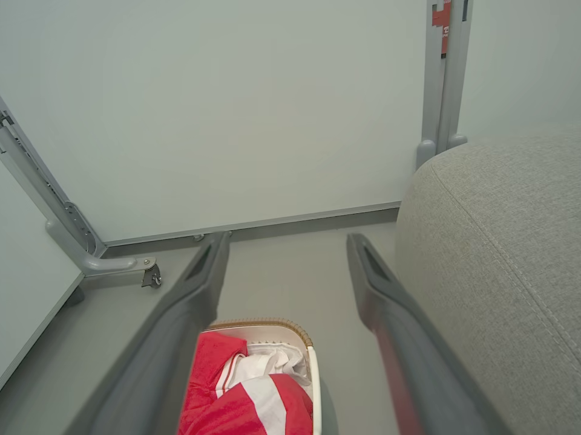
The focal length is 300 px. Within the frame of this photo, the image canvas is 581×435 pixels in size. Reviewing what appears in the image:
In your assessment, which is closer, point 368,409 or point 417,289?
point 417,289

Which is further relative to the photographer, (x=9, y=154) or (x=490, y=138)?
(x=9, y=154)

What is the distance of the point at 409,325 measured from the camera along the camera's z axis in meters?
0.072

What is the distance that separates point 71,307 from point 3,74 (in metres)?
0.613

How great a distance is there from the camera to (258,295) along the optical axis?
0.709 m

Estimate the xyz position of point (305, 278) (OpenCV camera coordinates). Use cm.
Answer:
(3.8, 14.9, 72.2)

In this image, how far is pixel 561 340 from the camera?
20.9cm

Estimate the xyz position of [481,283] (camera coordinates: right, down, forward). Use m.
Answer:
(0.177, 0.061, 0.281)

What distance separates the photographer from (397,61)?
59.8 centimetres

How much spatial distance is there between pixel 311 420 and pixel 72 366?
0.600m

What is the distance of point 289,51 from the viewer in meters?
0.590

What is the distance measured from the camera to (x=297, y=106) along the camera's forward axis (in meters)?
0.650

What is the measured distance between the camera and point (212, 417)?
0.387 m

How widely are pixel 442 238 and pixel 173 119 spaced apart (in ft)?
1.977

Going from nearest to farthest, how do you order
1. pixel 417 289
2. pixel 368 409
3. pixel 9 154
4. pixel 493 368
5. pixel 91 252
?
1. pixel 493 368
2. pixel 417 289
3. pixel 368 409
4. pixel 9 154
5. pixel 91 252

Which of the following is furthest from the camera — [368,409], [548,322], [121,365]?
[368,409]

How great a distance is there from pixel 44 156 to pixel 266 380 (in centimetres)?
78.6

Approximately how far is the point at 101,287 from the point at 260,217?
1.702 feet

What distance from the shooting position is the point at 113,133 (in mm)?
691

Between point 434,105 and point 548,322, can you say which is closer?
point 548,322

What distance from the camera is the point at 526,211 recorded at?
0.289 metres

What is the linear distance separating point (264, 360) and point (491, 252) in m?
0.345

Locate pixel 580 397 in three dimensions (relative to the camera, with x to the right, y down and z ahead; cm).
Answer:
(18.5, 11.5, 18.6)
